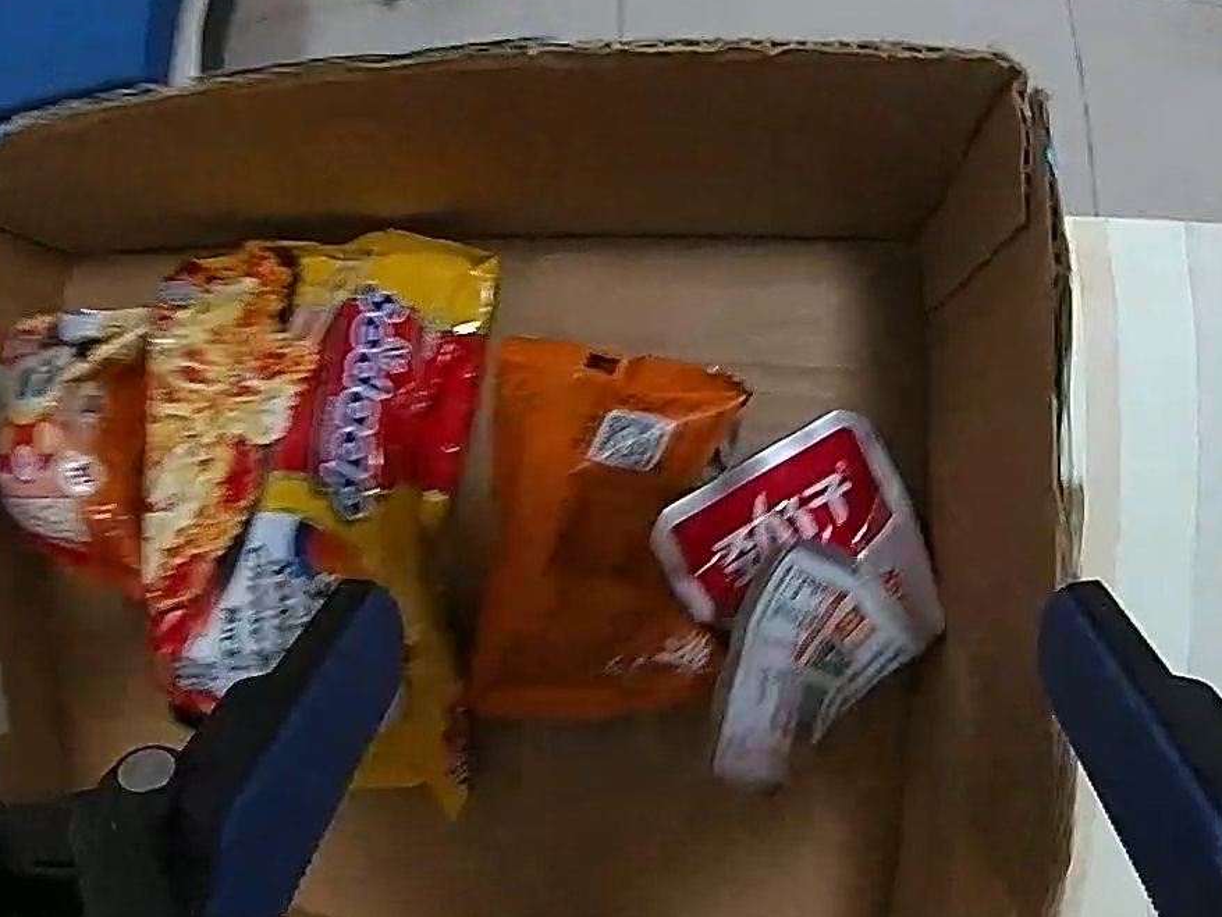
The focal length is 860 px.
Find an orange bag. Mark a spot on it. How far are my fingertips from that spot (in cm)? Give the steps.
Where the fingertips would meet: pixel (726, 588), depth ~ 12.9 cm
Orange bag: pixel (596, 440), depth ~ 20.7 cm
Forward = object depth - fingertip depth = 20.7 - 12.9 = 7.8 cm
Right of the fingertips ~ -3.1 cm
Down from the fingertips ~ -1.5 cm
Distance = sqrt(forward**2 + right**2 + down**2) = sqrt(7.8**2 + (-3.1)**2 + (-1.5)**2) = 8.5 cm
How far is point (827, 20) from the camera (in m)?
1.00
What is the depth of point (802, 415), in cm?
23.7
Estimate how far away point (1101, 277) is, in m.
0.25
